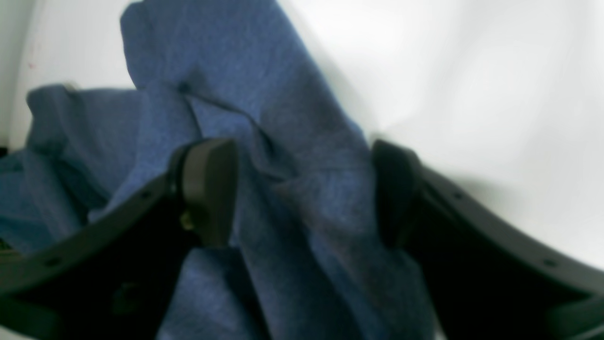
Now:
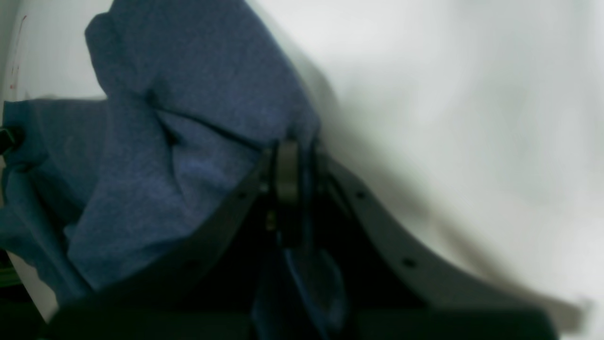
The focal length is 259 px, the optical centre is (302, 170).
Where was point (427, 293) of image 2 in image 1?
on the gripper
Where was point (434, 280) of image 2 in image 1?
on the gripper
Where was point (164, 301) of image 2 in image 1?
on the gripper
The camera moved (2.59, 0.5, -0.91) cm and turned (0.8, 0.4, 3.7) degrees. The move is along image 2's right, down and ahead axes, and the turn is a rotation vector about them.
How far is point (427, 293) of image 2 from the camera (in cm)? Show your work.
Same point in image 1: it moves with the camera, so can't triangulate
Estimated depth: about 5.0 cm
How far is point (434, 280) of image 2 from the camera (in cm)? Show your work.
Same point in image 1: it moves with the camera, so can't triangulate
Estimated depth: about 5.3 cm
